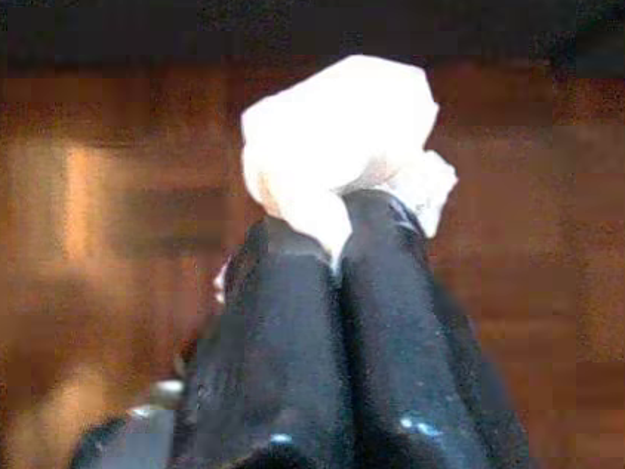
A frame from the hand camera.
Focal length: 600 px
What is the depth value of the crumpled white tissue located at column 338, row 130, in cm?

9 cm

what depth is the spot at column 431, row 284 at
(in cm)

7 cm

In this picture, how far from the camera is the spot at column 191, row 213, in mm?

686 mm

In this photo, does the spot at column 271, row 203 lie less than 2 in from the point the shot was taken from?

no

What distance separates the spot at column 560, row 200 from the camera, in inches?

29 in

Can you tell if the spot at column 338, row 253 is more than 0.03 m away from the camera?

yes

